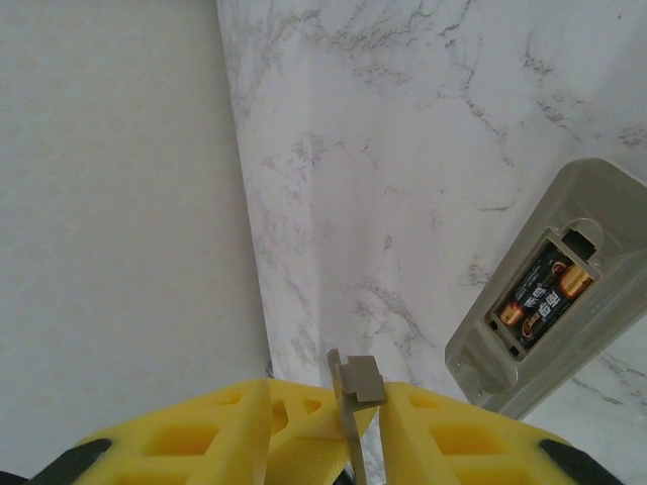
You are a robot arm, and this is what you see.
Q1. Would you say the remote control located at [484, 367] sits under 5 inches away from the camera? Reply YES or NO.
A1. NO

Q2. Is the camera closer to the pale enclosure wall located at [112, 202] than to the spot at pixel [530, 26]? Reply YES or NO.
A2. NO

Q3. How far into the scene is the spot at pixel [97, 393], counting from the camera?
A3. 26.5 inches

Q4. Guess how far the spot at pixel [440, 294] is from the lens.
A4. 9.4 inches

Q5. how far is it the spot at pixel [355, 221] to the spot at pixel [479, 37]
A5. 6.8 inches

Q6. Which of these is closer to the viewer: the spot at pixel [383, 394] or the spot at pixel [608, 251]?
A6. the spot at pixel [383, 394]

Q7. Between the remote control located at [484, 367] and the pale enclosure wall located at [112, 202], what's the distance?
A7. 26.2 inches

